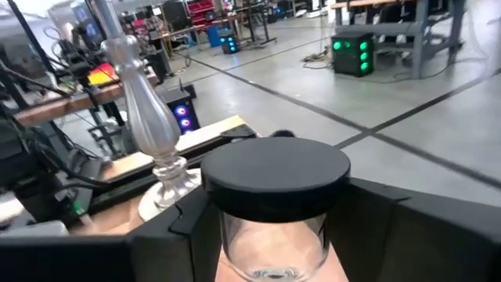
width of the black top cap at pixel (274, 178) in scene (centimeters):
4.5
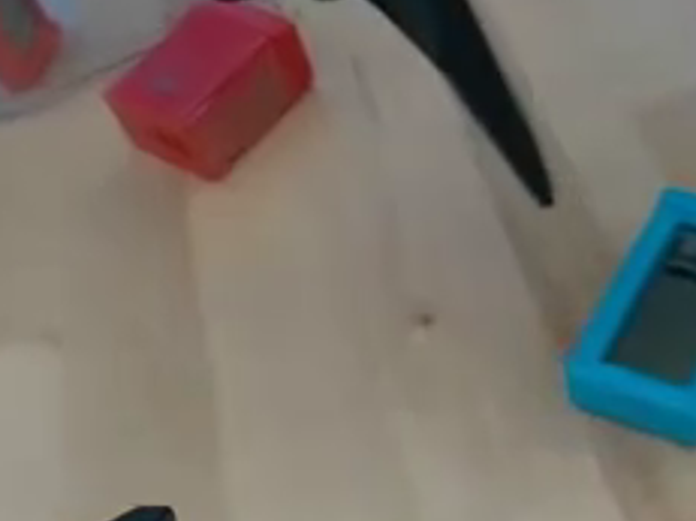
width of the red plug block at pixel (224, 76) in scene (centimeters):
6.2
